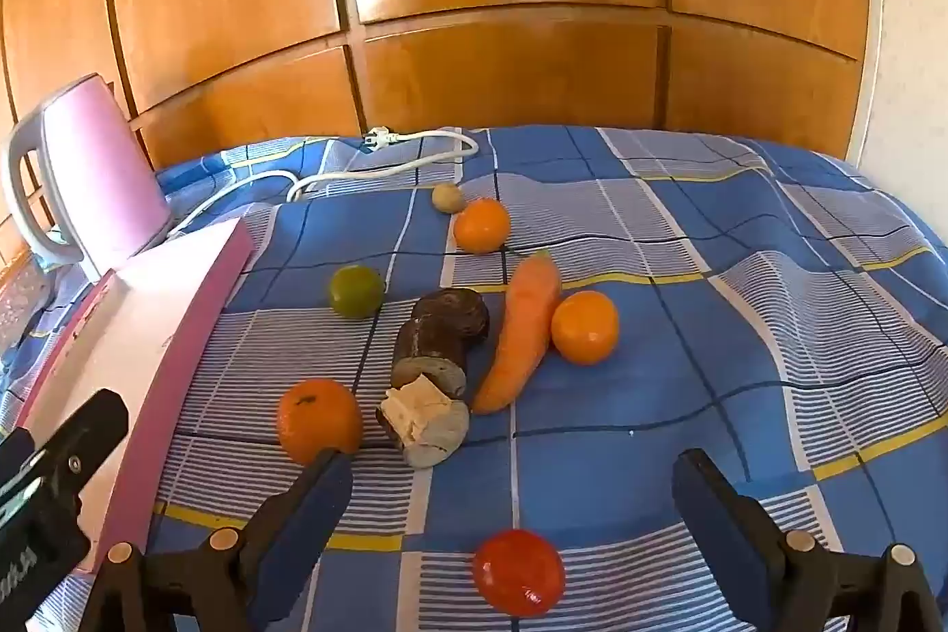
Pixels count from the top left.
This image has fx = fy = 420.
Which border of the image, right or left, is nearer to the blue checked cloth at (805, 335)?
1: right 2: left

1

Moving the blue checked cloth at (805, 335) which way, right or left, would make it less off-centre in the picture?
1: right 2: left

2

